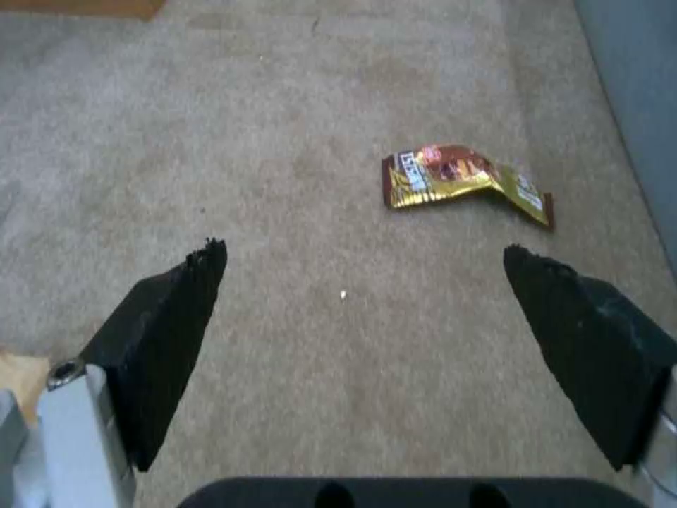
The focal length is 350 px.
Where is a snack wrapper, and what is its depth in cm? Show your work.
Location: (458, 176)
Opposite edges: (382, 171), (549, 193)
Size in pixels = sqrt((549 - 382)^2 + (193 - 171)^2) = 168 px
Real size ≈ 20.7 cm
Depth = focal length * real size / size in pixels = 350 * 20.7 / 168 = 43.1 cm
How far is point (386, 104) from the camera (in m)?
0.526
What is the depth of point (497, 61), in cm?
56.4
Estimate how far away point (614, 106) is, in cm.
47.7
